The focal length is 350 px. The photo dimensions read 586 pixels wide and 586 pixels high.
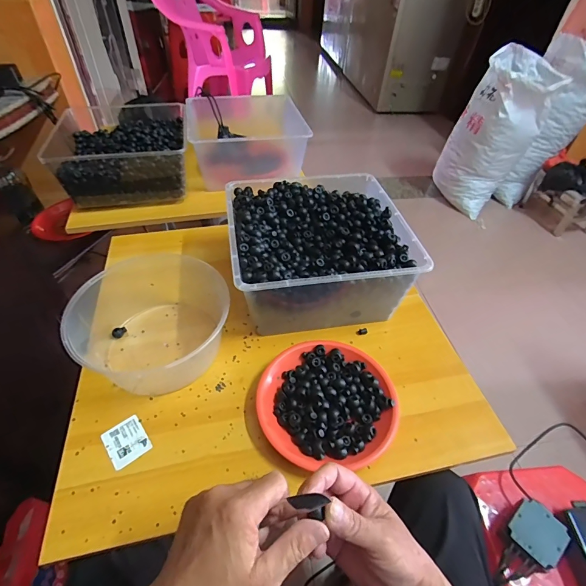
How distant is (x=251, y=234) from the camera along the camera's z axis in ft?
1.922

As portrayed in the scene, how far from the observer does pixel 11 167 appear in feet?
4.288

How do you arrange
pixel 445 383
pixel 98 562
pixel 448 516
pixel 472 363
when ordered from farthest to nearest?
1. pixel 472 363
2. pixel 445 383
3. pixel 448 516
4. pixel 98 562

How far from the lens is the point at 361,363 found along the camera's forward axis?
21.29 inches

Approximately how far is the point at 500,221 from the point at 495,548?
55.31 inches

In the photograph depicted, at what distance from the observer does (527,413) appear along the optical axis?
1.002 meters

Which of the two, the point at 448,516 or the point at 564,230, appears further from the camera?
the point at 564,230

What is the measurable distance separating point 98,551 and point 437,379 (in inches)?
19.45

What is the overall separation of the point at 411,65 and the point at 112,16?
168.5 centimetres

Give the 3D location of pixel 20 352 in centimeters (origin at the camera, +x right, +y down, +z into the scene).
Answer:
(-51.2, 11.2, 66.2)

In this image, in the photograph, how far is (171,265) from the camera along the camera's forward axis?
0.637m

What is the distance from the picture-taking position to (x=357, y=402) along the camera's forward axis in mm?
493

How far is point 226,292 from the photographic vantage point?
0.544 metres

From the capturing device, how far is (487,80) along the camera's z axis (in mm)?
1393

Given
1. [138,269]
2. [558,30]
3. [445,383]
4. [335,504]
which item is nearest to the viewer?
[335,504]

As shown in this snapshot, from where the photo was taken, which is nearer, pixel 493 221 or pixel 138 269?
pixel 138 269

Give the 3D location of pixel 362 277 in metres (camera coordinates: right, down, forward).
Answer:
(0.103, -0.023, 0.519)

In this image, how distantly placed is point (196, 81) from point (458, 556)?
7.344 ft

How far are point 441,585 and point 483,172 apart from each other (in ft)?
5.351

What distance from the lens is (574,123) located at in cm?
146.9

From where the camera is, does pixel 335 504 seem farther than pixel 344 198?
No

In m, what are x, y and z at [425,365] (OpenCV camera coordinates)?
(0.214, 0.118, 0.570)

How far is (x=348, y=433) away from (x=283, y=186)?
1.467 ft
